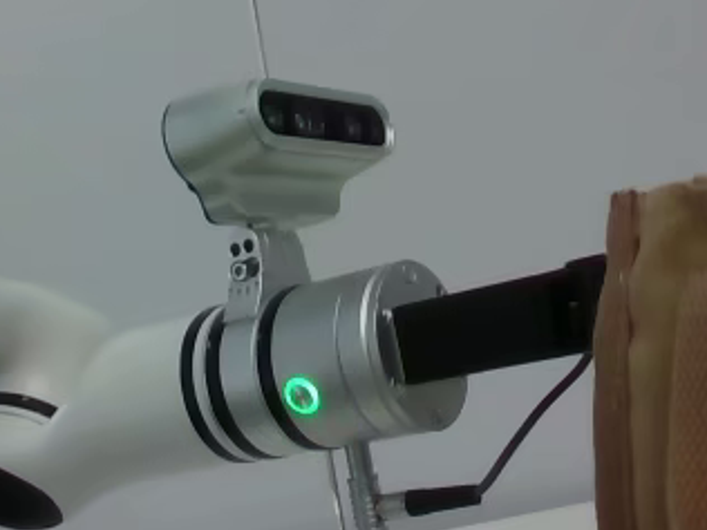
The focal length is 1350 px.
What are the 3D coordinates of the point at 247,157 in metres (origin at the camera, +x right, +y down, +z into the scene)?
(-0.039, -0.040, 0.498)

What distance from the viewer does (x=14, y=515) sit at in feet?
1.869

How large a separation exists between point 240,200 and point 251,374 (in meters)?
0.067

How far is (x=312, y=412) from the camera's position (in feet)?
1.623

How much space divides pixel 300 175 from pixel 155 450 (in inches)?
4.87

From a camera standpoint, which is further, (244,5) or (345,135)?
(244,5)

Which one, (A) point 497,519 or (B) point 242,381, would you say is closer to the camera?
(B) point 242,381

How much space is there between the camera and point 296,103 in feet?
1.672

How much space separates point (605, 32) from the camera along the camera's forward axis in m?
0.827

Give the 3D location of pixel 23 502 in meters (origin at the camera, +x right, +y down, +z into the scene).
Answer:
(-0.137, 0.098, 0.564)

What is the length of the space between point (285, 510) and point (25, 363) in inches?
11.50

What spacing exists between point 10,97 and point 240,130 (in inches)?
12.98

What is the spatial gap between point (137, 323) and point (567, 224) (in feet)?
0.874

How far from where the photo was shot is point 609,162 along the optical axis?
835 mm

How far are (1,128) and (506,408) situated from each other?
34.8 cm

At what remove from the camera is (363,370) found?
479 millimetres

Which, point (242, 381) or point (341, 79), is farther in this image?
point (341, 79)

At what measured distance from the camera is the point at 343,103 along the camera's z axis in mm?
533

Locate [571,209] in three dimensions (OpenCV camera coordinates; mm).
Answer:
(132, -34, 835)

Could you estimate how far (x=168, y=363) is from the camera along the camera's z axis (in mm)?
531

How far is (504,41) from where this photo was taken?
2.684 feet
